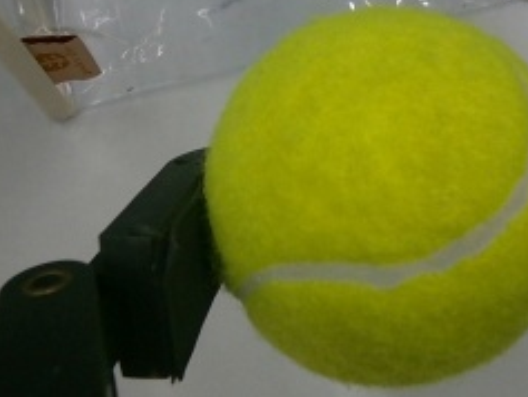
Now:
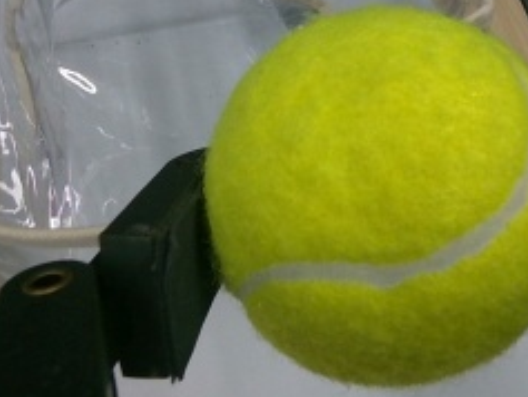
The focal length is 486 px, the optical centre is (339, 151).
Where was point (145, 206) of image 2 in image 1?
on the gripper
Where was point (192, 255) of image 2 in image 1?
on the gripper
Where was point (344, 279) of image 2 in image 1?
moved
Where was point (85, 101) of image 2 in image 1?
out of view
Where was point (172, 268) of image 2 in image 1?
on the gripper
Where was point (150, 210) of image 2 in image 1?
on the gripper
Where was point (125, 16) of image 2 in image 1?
out of view
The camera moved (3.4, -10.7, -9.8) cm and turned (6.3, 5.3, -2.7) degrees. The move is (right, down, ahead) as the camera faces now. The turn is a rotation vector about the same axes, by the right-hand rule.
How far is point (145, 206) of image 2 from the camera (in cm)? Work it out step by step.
Same point in image 1: it moves with the camera, so can't triangulate
Depth by eye ≈ 7.5 cm
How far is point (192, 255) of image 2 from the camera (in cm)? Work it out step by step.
Same point in image 1: it moves with the camera, so can't triangulate
Depth by eye ≈ 7.8 cm
